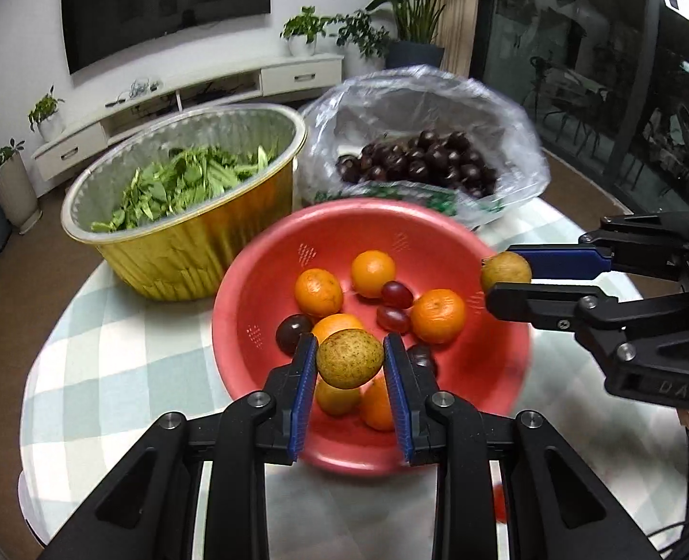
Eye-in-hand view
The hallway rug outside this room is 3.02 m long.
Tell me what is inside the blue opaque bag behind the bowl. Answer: The bag is clear, holding dark round fruit.
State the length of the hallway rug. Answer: 3.02 m
Okay, the checked round table at (x=119, y=344) versus pixel (x=344, y=130): which one's closer to the camera? Answer: The checked round table at (x=119, y=344)
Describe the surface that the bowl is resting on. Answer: The bowl rests on a round table covered with a pale green and white checked cloth.
What's the depth to the speckled yellow-brown fruit at (x=350, y=359)? (in centimeters) Answer: 10.7 centimetres
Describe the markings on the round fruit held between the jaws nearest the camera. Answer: The fruit has a yellow-brown skin covered in small dark speckles.
